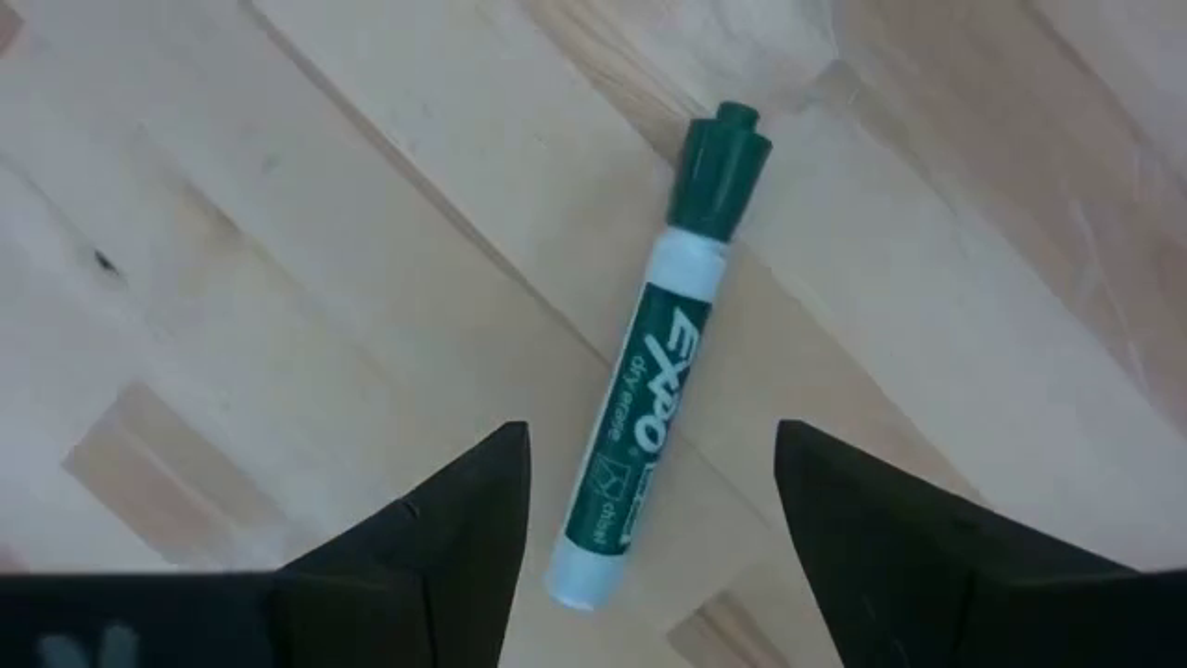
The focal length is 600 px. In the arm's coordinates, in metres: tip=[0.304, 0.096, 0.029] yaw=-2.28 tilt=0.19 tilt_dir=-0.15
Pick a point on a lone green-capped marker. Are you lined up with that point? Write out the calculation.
Lone green-capped marker: pixel (659, 418)
Going straight down, the gripper lands at: (654, 393)
Error right in the image: about 0.001 m
Error up in the image: about -0.006 m
Image right, in the arm's axes = (cos(yaw), sin(yaw)) = (cos(-2.28), sin(-2.28)) = (-0.651, -0.759)
Image up, in the arm's axes = (-sin(yaw), cos(yaw)) = (0.759, -0.651)
Move = error right * image right + error up * image up = 0.001 * (-0.651, -0.759) + (-0.006) * (0.759, -0.651) = (-0.005, 0.003) m
New position = tip + move = (0.304, 0.096) + (-0.005, 0.003) = (0.299, 0.099) m
Distance to move = sqrt((-0.005)^2 + 0.003^2) = 0.006 m
Lined up (within 0.02 m)? 0.006 < 0.02, so yes
